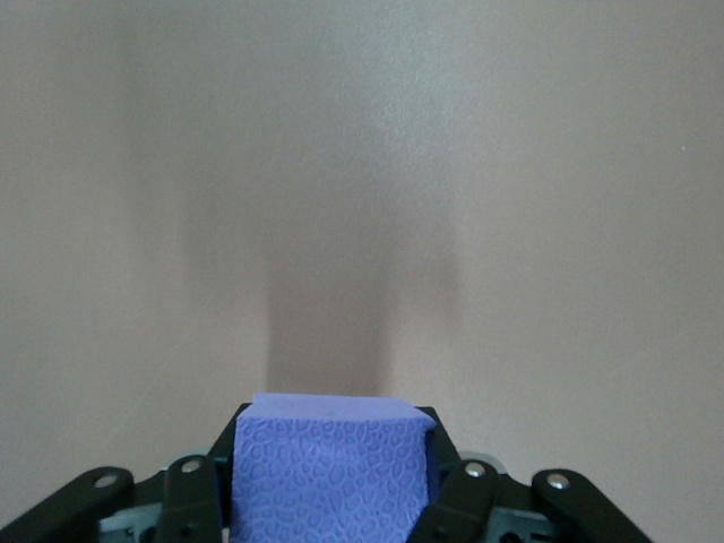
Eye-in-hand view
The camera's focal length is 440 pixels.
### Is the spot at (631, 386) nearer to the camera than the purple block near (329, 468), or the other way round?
the purple block near (329, 468)

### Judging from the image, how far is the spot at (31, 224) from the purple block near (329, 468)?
0.238m

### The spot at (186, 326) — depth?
0.243m

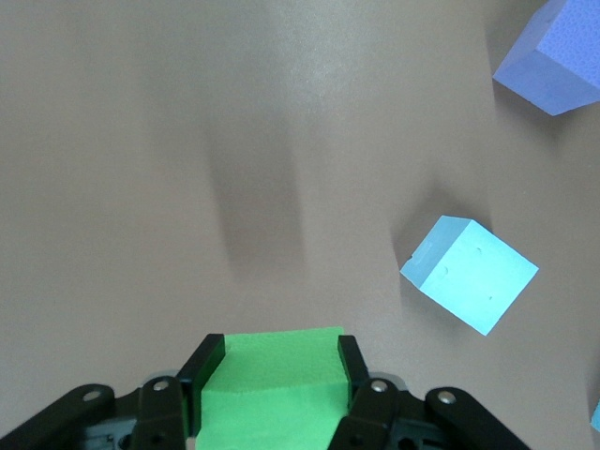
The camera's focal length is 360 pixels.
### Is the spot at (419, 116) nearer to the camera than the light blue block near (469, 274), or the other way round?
the light blue block near (469, 274)

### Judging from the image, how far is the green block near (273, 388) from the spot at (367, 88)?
0.255m

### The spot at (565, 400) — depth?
0.320m

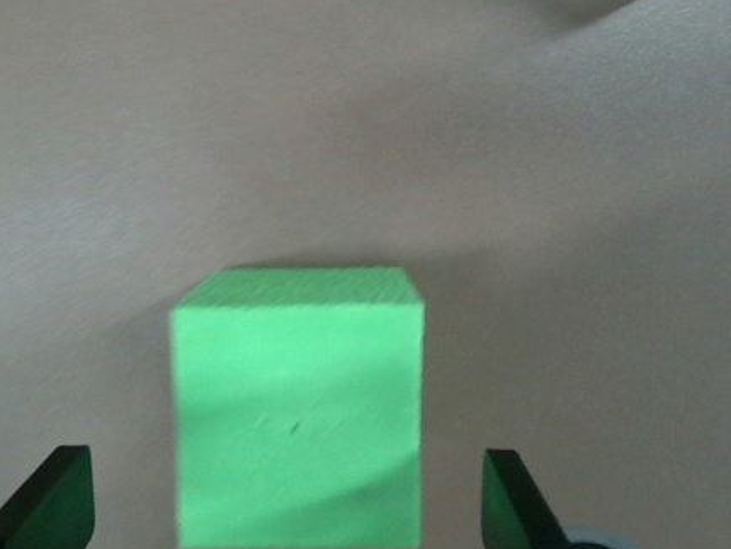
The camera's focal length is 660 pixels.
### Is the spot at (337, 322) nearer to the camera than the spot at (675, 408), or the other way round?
the spot at (337, 322)

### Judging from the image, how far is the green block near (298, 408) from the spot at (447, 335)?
0.075m

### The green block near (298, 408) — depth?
0.161m

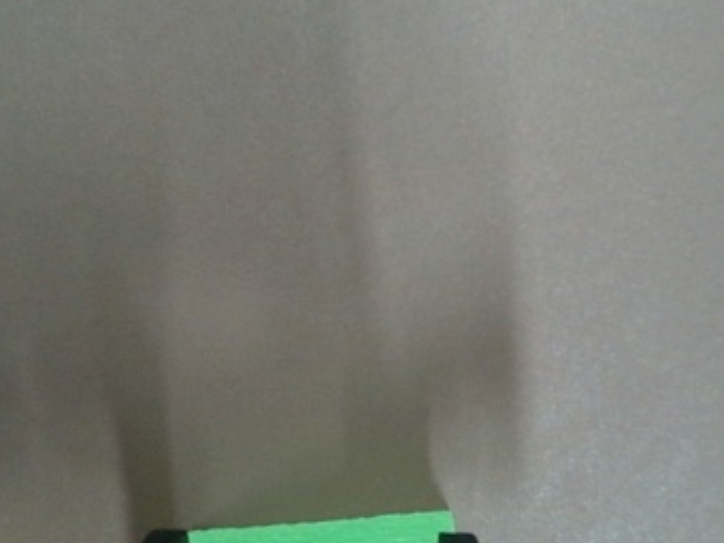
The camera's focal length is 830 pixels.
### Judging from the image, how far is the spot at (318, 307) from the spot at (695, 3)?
0.100m

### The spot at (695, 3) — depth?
0.170m

